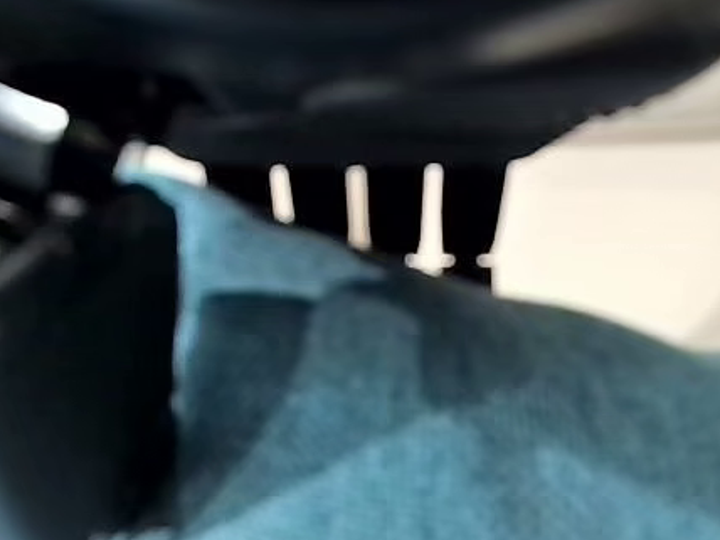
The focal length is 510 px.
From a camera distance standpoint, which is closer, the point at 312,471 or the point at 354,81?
the point at 354,81

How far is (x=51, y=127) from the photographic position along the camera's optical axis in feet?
0.206

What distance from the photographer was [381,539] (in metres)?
0.073

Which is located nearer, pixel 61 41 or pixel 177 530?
pixel 61 41

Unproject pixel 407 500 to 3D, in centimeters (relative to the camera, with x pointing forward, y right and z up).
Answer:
(7.6, 0.7, -3.5)

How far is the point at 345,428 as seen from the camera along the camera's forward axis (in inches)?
3.25

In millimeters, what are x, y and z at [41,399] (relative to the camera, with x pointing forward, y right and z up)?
(66, -40, -16)

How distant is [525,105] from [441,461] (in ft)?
0.177

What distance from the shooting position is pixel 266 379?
0.086 metres

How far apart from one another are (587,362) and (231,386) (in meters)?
0.062

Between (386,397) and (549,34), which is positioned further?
(386,397)

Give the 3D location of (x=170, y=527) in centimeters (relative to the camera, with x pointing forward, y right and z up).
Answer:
(7.9, -2.9, -3.9)

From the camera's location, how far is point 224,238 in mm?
103

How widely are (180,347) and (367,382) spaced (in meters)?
0.032

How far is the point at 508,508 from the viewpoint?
75mm

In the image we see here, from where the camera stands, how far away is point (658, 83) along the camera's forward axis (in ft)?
0.198

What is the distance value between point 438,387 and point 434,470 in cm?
1.3

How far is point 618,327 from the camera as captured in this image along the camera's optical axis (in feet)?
0.305

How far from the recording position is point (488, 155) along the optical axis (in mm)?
80

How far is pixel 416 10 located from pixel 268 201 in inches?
2.60

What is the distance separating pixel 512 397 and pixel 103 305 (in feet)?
0.208
